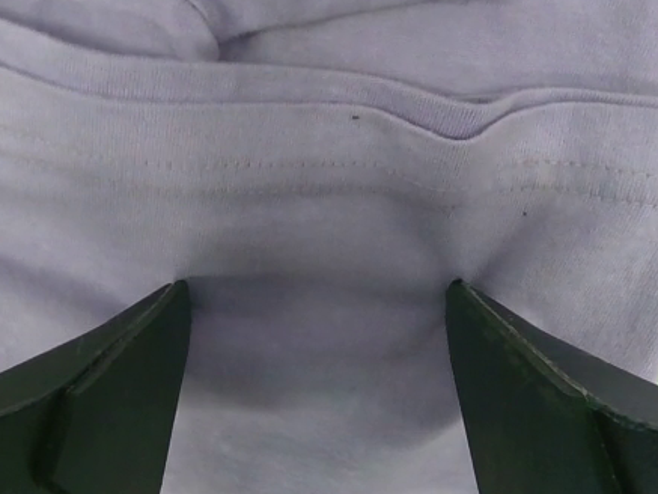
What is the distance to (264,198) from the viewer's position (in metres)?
0.14

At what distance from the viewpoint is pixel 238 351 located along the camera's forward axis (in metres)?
0.16

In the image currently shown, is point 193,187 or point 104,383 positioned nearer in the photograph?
point 104,383

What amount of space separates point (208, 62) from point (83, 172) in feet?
0.13

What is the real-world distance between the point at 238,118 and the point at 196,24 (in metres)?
0.02

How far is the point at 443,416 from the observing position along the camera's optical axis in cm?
15.9

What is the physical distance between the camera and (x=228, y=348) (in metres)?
0.16

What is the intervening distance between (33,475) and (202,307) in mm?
82

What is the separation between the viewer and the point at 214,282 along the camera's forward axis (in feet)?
0.48

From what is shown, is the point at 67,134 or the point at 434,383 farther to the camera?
the point at 434,383

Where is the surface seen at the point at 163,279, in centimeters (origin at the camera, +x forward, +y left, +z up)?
(14.9, 4.2, -0.8)

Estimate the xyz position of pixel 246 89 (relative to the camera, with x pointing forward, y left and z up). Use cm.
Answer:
(13.0, 1.8, 3.5)

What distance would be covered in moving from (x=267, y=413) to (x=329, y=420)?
0.056ft

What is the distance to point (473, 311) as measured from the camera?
12.8cm

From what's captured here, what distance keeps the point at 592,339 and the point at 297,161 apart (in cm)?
8.3

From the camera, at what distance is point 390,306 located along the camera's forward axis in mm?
149

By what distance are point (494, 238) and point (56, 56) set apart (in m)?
0.11

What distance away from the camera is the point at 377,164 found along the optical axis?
0.435 ft

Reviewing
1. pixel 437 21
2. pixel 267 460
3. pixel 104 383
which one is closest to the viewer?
pixel 104 383

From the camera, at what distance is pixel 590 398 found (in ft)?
0.26

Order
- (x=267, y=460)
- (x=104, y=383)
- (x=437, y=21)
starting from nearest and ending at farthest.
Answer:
1. (x=104, y=383)
2. (x=437, y=21)
3. (x=267, y=460)

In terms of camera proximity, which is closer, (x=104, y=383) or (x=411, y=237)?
(x=104, y=383)

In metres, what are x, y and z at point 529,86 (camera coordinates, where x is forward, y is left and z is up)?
(0.127, -0.043, 0.035)
